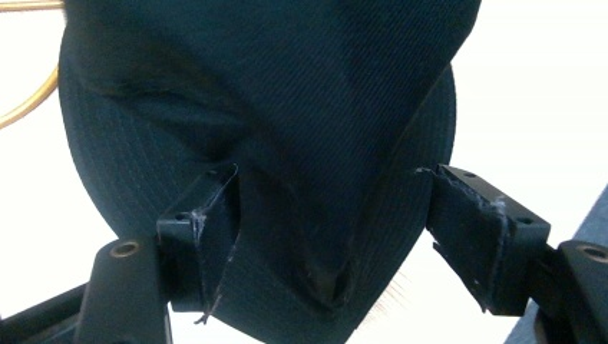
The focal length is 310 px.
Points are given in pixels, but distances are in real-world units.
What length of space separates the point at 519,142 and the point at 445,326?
0.473ft

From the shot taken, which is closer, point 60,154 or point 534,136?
point 60,154

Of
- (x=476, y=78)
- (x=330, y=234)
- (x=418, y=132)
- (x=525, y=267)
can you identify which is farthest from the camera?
(x=476, y=78)

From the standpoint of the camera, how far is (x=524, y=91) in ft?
0.775

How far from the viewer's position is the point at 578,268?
0.199ft

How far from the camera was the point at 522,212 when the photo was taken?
72 millimetres

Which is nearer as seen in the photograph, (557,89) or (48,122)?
(48,122)

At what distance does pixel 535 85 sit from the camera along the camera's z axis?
0.238 meters

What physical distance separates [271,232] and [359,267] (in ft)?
0.200

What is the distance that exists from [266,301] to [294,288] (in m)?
0.019

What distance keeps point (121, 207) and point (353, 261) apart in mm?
145

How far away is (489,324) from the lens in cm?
21.4

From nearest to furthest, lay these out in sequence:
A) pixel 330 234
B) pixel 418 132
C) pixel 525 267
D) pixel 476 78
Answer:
pixel 525 267, pixel 330 234, pixel 418 132, pixel 476 78

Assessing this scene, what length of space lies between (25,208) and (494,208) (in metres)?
0.239

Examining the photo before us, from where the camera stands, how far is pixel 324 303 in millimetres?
193

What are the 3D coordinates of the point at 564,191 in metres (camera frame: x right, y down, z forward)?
(0.195, 0.015, 0.232)

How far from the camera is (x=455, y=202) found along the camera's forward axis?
90 mm

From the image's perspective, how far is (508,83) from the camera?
0.773 feet

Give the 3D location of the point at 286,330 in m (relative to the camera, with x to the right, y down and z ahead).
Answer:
(-0.011, 0.098, 0.192)

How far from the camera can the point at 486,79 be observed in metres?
0.234

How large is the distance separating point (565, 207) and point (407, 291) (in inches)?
5.43

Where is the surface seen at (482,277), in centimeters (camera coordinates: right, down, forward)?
(4.5, 2.7, 7.8)

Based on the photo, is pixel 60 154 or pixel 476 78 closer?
pixel 60 154
